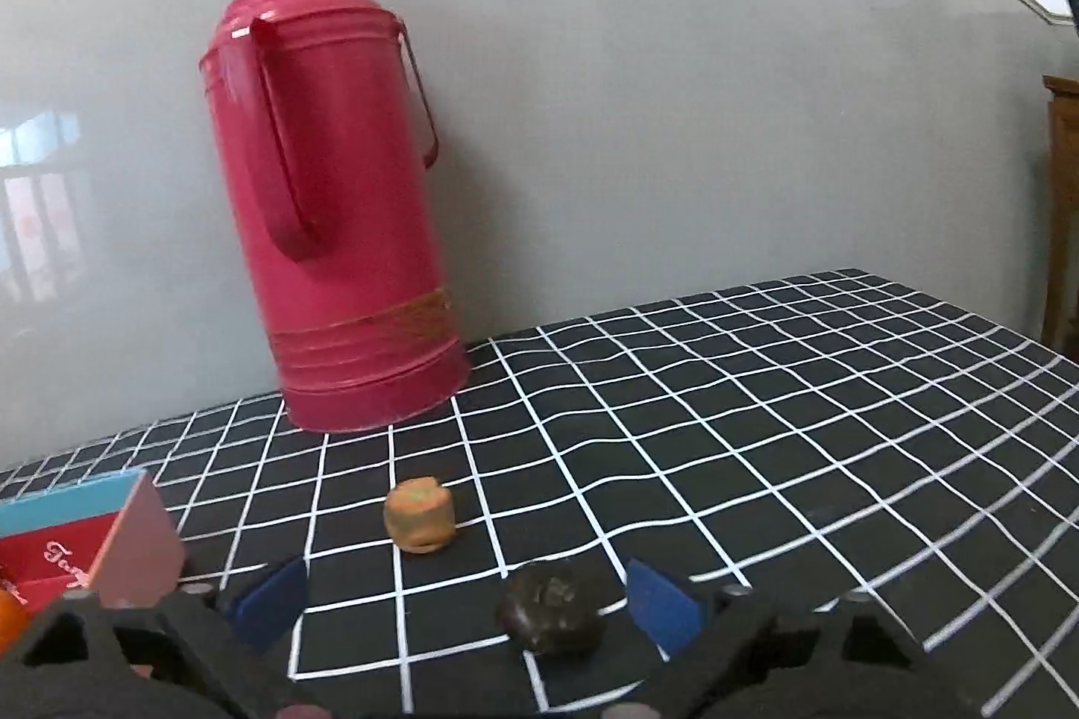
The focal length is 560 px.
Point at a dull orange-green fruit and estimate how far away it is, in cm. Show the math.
Location: (420, 515)
Opposite edges: (414, 478), (425, 554)
Apparent size = sqrt((425 - 414)^2 + (554 - 478)^2) = 77 px
Actual size ≈ 3.6 cm
Distance = focal length * actual size / apparent size = 560 * 3.6 / 77 = 26.2 cm
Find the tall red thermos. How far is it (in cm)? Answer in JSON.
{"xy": [341, 206], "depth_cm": 31.1}
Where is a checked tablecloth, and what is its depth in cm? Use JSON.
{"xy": [743, 430], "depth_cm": 29.1}
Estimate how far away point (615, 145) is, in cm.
45.5
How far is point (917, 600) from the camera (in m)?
0.16
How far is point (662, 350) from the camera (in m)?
0.41
